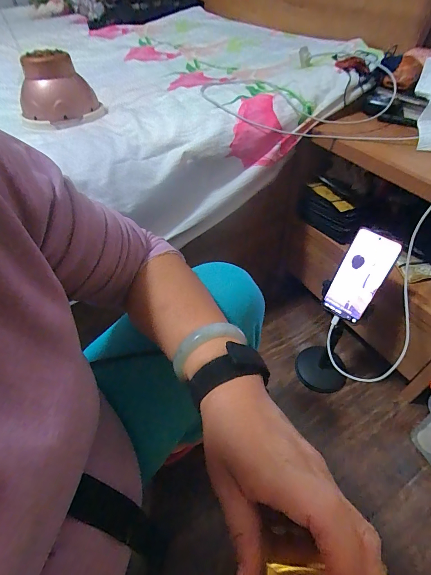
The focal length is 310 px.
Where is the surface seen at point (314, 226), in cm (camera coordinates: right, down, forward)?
(22.6, -14.0, 71.7)

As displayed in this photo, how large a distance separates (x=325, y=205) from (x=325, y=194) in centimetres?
3.7

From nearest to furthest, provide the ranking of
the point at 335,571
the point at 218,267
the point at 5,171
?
1. the point at 335,571
2. the point at 5,171
3. the point at 218,267

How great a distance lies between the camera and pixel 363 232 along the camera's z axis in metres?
0.528

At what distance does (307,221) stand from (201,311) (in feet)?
1.692

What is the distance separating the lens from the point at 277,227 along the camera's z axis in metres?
0.799

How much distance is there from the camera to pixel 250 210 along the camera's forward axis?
2.603ft

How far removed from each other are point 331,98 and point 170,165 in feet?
1.121

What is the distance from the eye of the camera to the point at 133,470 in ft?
1.126

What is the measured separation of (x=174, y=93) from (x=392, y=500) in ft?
2.974

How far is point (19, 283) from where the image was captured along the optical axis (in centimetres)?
20.6

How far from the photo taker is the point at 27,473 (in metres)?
0.188

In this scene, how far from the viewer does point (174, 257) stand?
347 millimetres

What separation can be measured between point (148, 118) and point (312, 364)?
0.642m

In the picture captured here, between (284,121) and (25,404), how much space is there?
619 millimetres

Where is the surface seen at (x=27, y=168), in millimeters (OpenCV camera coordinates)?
(-134, -85, 223)

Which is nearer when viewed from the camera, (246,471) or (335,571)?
(335,571)

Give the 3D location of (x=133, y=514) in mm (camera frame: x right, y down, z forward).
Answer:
(-84, 232, 320)

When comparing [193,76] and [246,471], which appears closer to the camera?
[246,471]

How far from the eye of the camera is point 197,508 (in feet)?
1.896

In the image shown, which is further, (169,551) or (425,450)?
(425,450)

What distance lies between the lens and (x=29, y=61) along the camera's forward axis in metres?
0.579

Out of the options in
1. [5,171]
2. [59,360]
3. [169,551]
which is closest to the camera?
[5,171]
